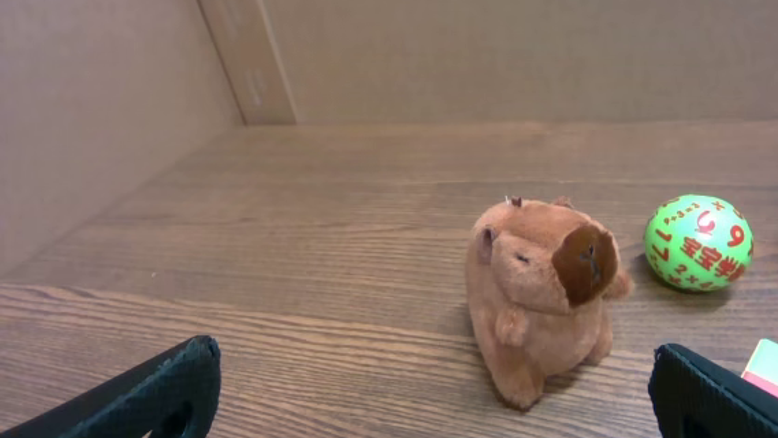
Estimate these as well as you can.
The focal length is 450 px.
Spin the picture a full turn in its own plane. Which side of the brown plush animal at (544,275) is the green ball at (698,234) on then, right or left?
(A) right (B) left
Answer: (A)
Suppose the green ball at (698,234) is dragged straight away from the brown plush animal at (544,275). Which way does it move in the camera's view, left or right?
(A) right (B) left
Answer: (A)
